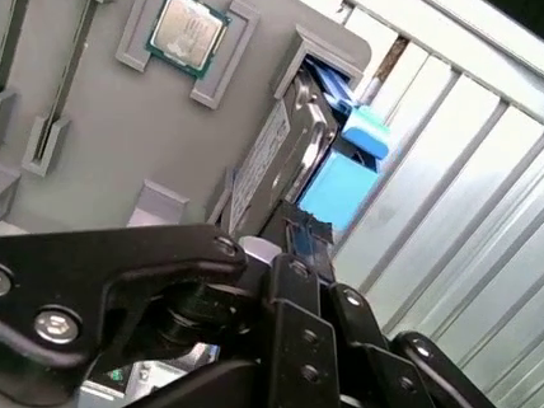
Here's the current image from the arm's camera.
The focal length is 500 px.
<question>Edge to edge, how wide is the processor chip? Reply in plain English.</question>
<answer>Best guess: 0.035 metres.</answer>
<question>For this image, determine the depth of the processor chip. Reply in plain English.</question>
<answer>About 0.281 metres from the camera.</answer>
